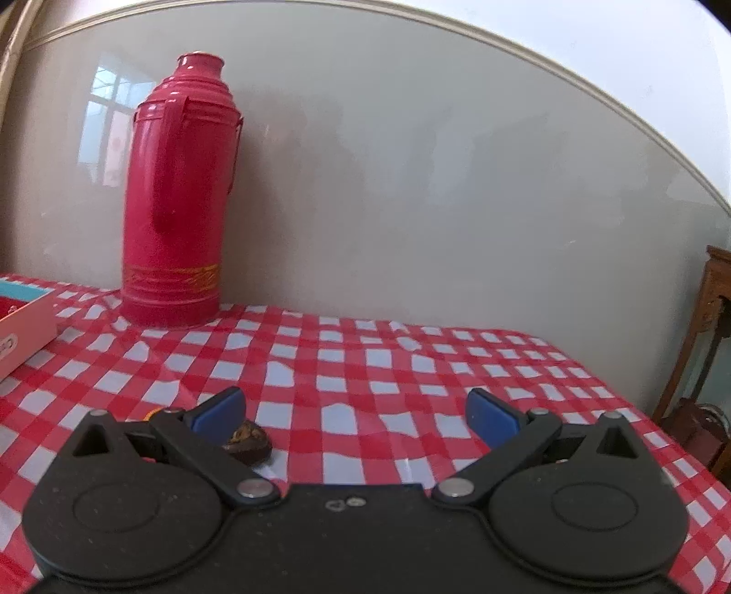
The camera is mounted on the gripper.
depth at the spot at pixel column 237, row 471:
6.1 centimeters.
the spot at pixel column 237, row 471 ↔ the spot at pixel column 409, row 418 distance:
25.7 centimeters.
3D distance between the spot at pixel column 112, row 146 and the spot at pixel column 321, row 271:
43.9 centimeters.
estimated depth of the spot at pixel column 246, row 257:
50.8 centimeters.
